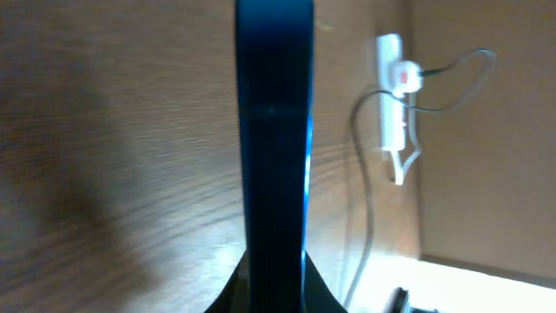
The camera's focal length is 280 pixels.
**how far apart the surface at 486,216 and the surface at 98,277
No need to be exact.**
Close to 94 cm.

**100 cm: is the surface at 392,221 farther than that from the camera? True or false?**
false

**Does the surface at 486,235 or the surface at 98,277 sit farther from the camera?**
The surface at 486,235, it's more distant.

